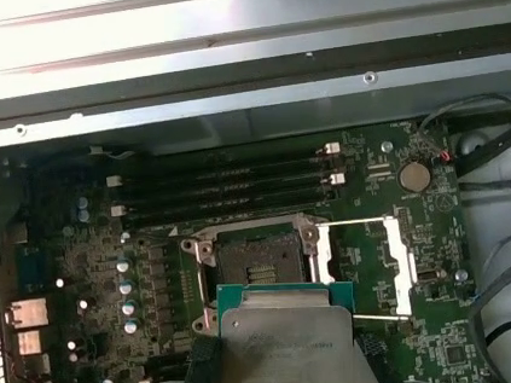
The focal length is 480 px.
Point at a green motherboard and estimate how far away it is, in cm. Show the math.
Location: (117, 219)
Endpoints: (52, 297), (468, 262)
Size in pixels = √((468 - 52)² + (297 - 262)²) = 417 px
Actual size ≈ 28.1 cm
Distance from the camera = focal length × actual size / size in pixels = 480 × 28.1 / 417 = 32.3 cm
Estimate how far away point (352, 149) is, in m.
0.333
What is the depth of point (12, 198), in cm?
28.0
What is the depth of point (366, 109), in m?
0.284
